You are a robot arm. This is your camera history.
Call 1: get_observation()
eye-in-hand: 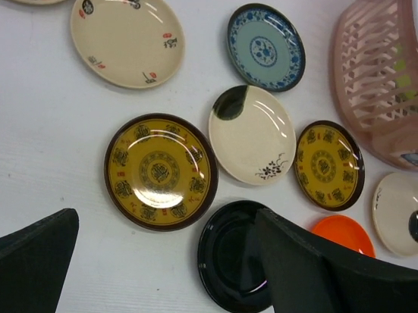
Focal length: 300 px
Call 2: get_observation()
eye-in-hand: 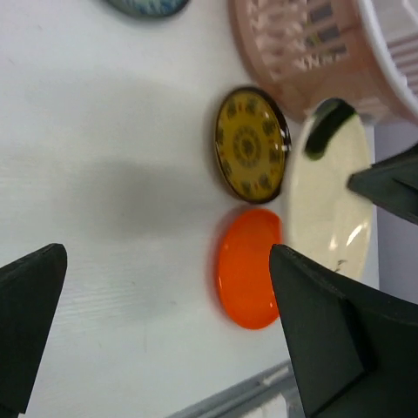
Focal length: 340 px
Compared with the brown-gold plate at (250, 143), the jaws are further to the left in the image.
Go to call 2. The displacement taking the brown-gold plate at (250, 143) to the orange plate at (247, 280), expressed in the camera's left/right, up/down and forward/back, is 6 mm to the left, 173 mm down and 14 mm back.
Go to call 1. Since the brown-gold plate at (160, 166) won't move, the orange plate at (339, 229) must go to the left in the image to meet it.
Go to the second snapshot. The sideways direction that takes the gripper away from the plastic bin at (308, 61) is left.
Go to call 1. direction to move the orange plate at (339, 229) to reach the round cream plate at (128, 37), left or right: left
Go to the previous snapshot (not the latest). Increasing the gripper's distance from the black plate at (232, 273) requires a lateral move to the left.
